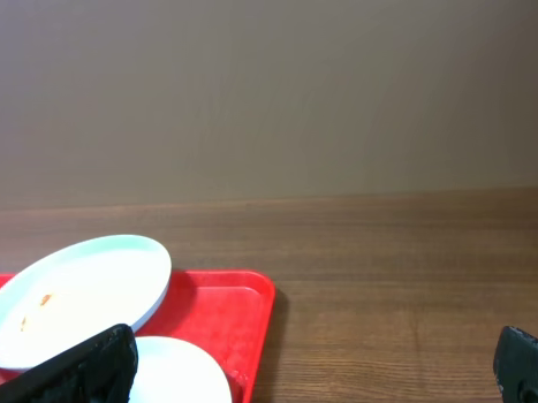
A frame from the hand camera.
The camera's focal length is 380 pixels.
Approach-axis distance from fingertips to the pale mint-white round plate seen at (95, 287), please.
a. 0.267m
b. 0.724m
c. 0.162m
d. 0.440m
a
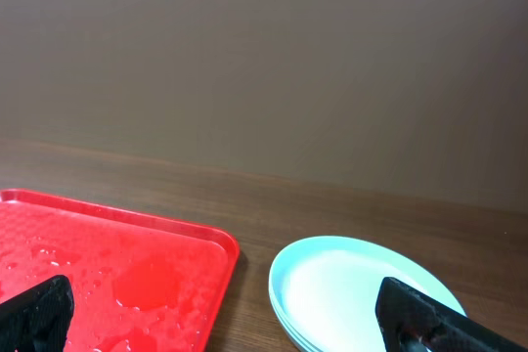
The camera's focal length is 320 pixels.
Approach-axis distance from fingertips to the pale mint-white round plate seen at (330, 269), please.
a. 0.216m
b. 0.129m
a
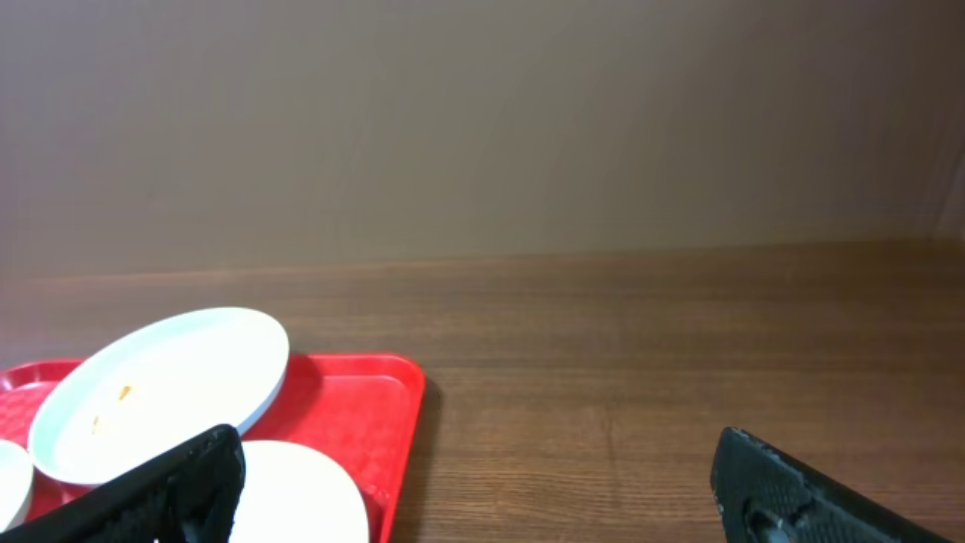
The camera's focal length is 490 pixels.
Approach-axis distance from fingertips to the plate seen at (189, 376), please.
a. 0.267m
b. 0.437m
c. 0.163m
a
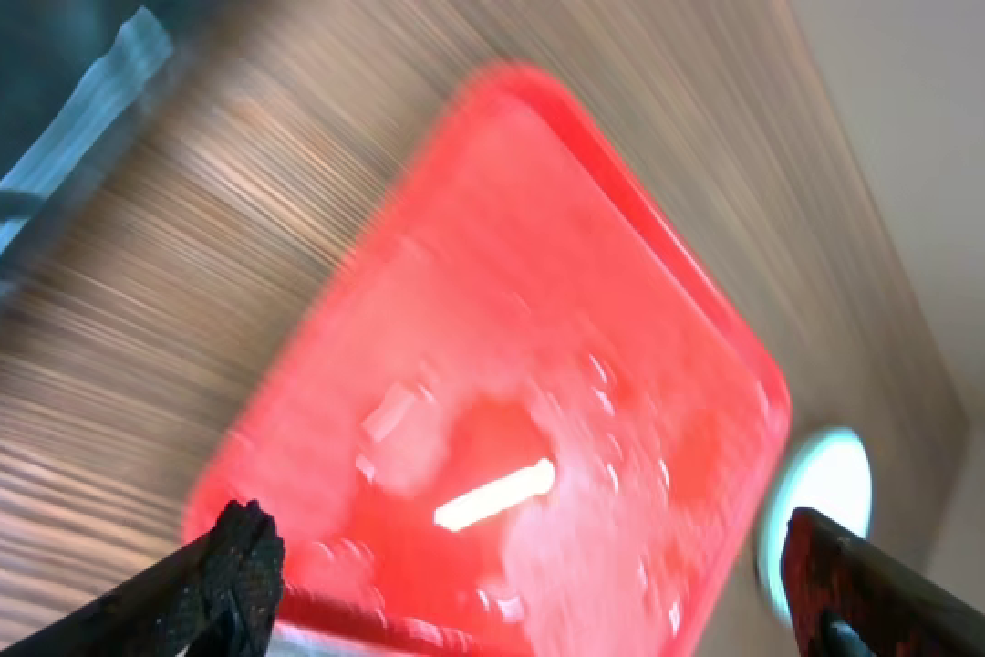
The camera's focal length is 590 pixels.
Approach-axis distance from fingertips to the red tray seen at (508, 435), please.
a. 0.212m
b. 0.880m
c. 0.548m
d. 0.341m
a
